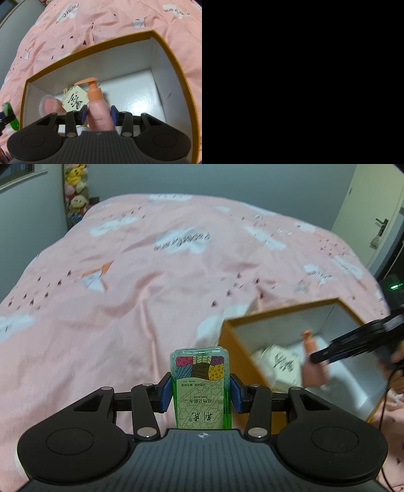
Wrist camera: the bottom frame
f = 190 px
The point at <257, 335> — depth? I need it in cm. Approximately 29.0 centimeters
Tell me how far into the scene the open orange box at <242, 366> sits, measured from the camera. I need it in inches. Approximately 8.5 inches
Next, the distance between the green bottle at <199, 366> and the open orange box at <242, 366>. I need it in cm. Approximately 10.3 centimeters
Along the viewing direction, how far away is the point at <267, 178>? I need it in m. Approximately 1.417 meters
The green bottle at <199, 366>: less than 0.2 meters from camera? Yep
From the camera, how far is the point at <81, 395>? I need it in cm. Approximately 17.7 centimeters
